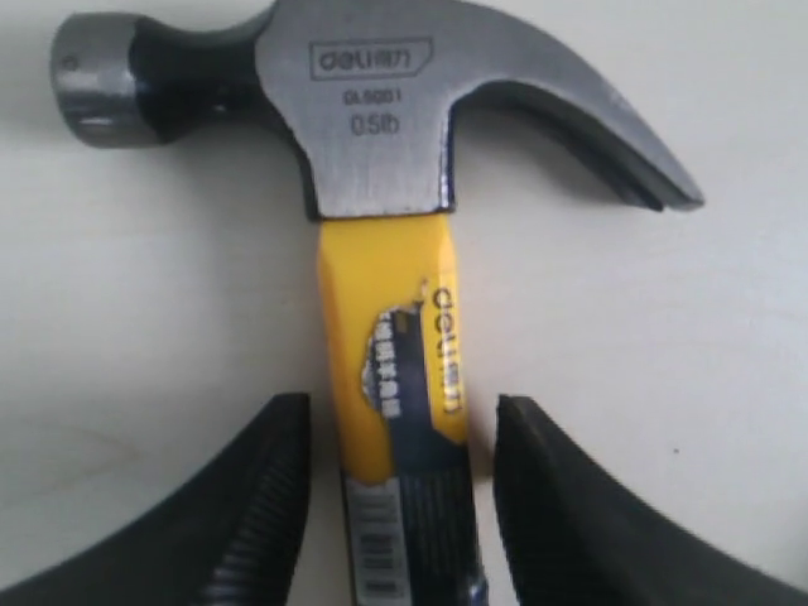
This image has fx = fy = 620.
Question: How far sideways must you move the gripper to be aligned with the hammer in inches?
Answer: Left by 0.3 inches

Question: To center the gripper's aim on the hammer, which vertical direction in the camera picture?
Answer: Up

